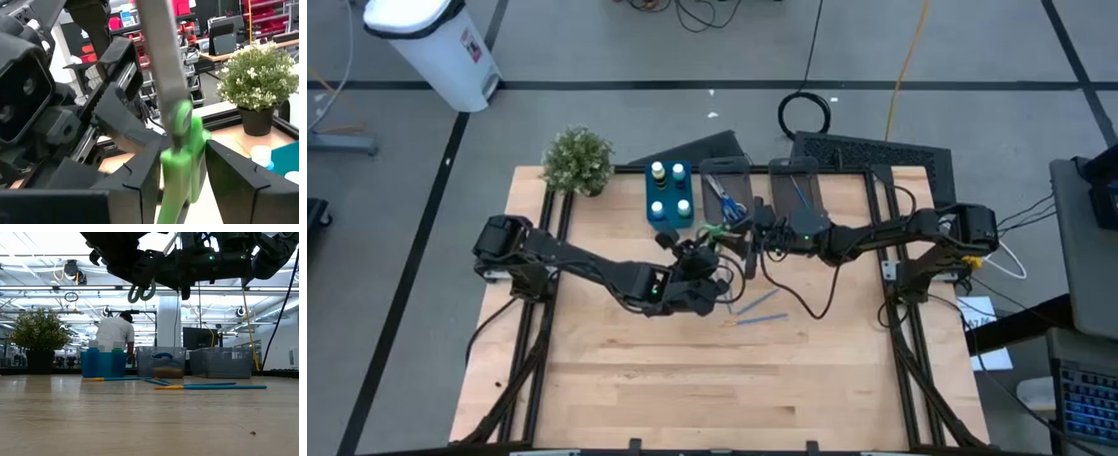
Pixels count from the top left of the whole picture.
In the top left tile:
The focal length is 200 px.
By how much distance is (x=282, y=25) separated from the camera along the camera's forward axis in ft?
11.73

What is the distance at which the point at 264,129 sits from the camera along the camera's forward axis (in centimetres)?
47.9

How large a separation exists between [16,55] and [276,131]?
0.56 meters

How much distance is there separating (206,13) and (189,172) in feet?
14.97

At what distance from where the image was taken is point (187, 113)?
8.1 cm

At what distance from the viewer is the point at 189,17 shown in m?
1.94

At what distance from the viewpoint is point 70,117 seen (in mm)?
134

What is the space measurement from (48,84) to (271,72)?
414 mm

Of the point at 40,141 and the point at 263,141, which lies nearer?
the point at 40,141

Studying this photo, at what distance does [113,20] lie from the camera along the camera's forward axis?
1.98 meters

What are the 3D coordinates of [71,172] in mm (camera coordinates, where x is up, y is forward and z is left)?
(-34, 117, 44)

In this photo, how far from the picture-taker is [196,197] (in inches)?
4.24

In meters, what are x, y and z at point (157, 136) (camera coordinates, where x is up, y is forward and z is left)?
(-0.017, 0.135, -0.005)

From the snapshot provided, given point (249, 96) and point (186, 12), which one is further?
point (186, 12)

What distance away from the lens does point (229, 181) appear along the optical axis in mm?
73

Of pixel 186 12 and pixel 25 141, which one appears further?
pixel 186 12

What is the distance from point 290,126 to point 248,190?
0.51 m
